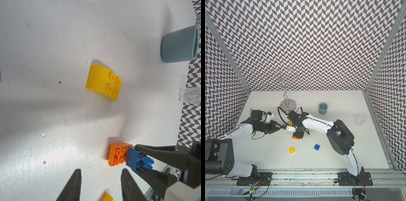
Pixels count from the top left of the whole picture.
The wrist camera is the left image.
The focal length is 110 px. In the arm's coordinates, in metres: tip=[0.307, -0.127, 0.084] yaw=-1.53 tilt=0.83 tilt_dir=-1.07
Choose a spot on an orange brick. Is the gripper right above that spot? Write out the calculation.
Orange brick: at (116, 155)
Going straight down, the gripper lands at: (58, 144)
Error right in the image: about 0.099 m
Error up in the image: about -0.043 m
Image right, in the arm's axes = (cos(yaw), sin(yaw)) = (cos(-1.53), sin(-1.53)) = (0.041, -0.999)
Image up, in the arm's axes = (-sin(yaw), cos(yaw)) = (0.999, 0.041)
Move = error right * image right + error up * image up = 0.099 * (0.041, -0.999) + (-0.043) * (0.999, 0.041) = (-0.039, -0.101) m
New position = tip + move = (0.307, -0.127) + (-0.039, -0.101) = (0.268, -0.228) m
Length of the move = sqrt((-0.039)^2 + (-0.101)^2) = 0.108 m
Lined up (within 0.02 m)? 0.108 >= 0.02, so no
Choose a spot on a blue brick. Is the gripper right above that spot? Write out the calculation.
Blue brick: at (136, 160)
Going straight down, the gripper lands at: (58, 144)
Error right in the image: about 0.120 m
Error up in the image: about -0.050 m
Image right, in the arm's axes = (cos(yaw), sin(yaw)) = (cos(-1.53), sin(-1.53)) = (0.041, -0.999)
Image up, in the arm's axes = (-sin(yaw), cos(yaw)) = (0.999, 0.041)
Move = error right * image right + error up * image up = 0.120 * (0.041, -0.999) + (-0.050) * (0.999, 0.041) = (-0.045, -0.122) m
New position = tip + move = (0.307, -0.127) + (-0.045, -0.122) = (0.262, -0.249) m
Length of the move = sqrt((-0.045)^2 + (-0.122)^2) = 0.130 m
Lined up (within 0.02 m)? 0.130 >= 0.02, so no
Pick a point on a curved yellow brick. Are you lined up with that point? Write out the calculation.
Curved yellow brick: at (102, 82)
Going straight down, the gripper lands at: (58, 144)
Error right in the image: about 0.061 m
Error up in the image: about 0.075 m
Image right, in the arm's axes = (cos(yaw), sin(yaw)) = (cos(-1.53), sin(-1.53)) = (0.041, -0.999)
Image up, in the arm's axes = (-sin(yaw), cos(yaw)) = (0.999, 0.041)
Move = error right * image right + error up * image up = 0.061 * (0.041, -0.999) + 0.075 * (0.999, 0.041) = (0.077, -0.058) m
New position = tip + move = (0.307, -0.127) + (0.077, -0.058) = (0.384, -0.185) m
Length of the move = sqrt(0.077^2 + (-0.058)^2) = 0.096 m
Lined up (within 0.02 m)? 0.096 >= 0.02, so no
